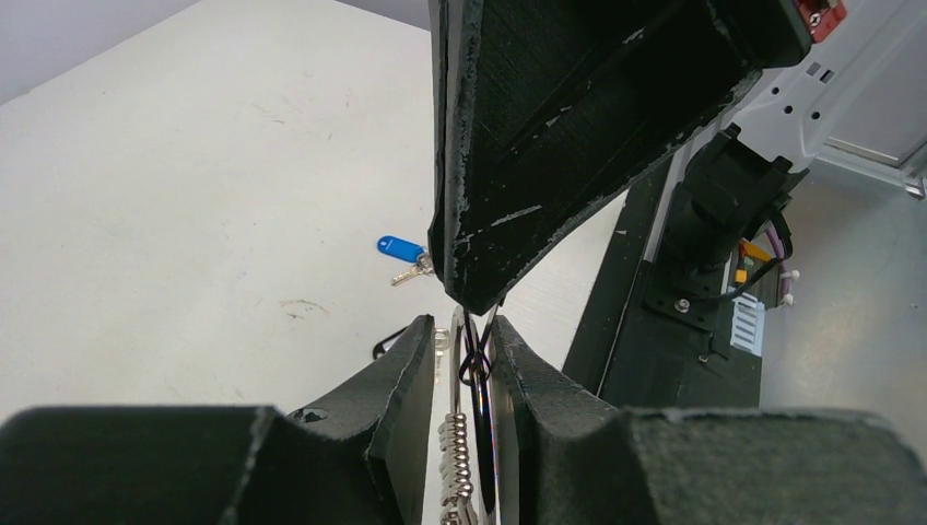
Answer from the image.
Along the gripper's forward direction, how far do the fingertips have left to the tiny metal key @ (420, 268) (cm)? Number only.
21.1

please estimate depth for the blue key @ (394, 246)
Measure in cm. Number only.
47.2

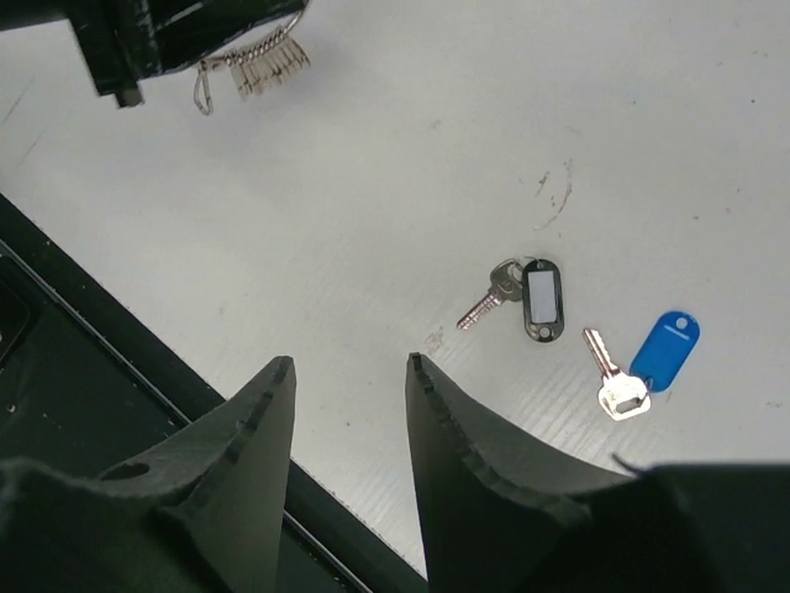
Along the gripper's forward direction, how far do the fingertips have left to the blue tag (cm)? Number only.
8.7

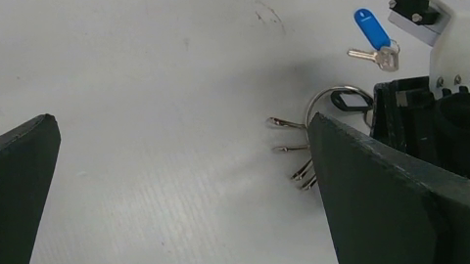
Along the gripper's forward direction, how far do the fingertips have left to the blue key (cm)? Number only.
22.1

